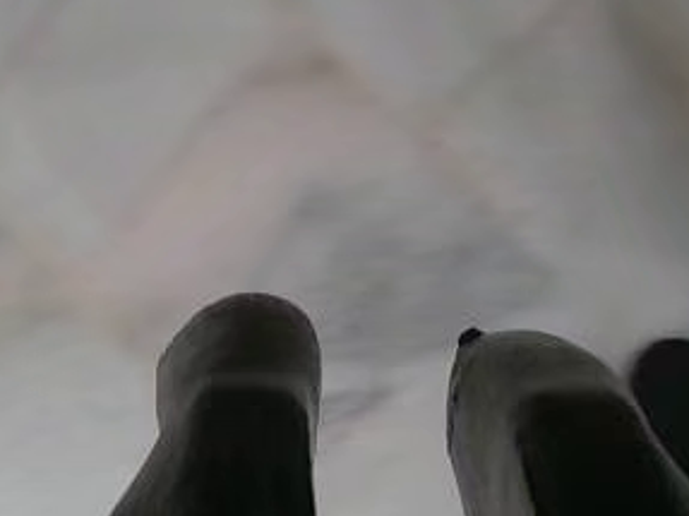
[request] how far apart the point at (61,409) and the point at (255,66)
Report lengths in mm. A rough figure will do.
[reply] 265 mm
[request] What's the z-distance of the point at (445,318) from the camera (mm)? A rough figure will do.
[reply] 614 mm
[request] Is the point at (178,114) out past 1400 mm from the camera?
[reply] No
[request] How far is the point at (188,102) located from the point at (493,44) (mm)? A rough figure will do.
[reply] 207 mm
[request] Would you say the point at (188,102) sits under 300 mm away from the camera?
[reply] No
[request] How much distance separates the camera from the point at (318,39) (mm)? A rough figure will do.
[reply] 651 mm
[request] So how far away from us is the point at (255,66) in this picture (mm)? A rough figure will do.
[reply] 657 mm
